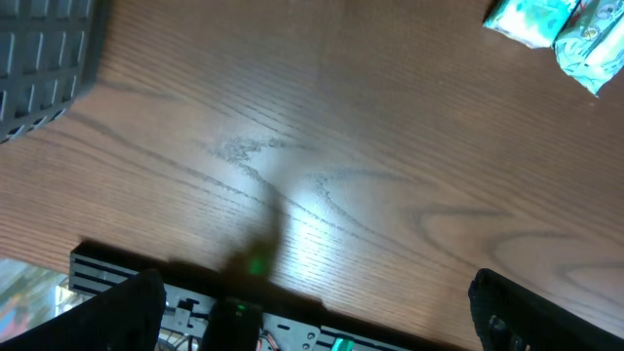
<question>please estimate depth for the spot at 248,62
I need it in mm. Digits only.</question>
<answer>292</answer>
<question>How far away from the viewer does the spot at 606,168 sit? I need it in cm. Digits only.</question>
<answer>31.7</answer>
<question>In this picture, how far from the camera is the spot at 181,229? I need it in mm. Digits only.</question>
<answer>366</answer>
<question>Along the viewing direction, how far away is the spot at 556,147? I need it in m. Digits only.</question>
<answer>0.311</answer>
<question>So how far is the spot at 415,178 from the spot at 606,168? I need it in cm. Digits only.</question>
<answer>19.1</answer>
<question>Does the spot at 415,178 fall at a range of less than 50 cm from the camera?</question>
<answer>Yes</answer>
